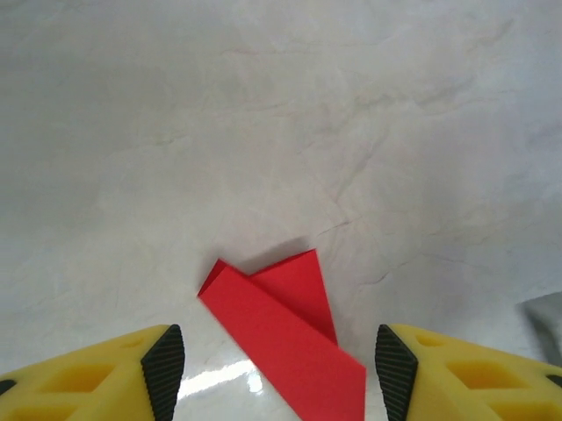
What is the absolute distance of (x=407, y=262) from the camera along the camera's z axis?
26.5 centimetres

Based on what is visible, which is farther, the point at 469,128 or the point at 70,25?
the point at 469,128

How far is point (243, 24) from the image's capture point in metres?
0.190

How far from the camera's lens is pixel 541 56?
38.1 cm

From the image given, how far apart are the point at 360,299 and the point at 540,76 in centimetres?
34.8

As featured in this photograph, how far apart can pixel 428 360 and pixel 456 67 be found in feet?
0.995

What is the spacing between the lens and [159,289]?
0.551ft

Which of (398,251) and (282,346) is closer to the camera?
(282,346)

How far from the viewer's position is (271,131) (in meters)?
0.200

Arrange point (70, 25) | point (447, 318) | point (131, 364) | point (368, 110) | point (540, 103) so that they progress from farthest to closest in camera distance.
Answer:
point (540, 103) > point (447, 318) > point (368, 110) > point (70, 25) > point (131, 364)

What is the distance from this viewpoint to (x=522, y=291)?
14.39 inches

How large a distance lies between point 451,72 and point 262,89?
19.2 cm

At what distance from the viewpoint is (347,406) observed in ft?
0.714

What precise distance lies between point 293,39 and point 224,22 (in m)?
0.045

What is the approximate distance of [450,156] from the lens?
0.293 m

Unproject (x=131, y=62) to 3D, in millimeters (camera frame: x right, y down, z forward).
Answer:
(-68, -70, 160)

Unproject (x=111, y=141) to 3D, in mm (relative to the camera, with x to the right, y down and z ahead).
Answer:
(-75, -32, 156)

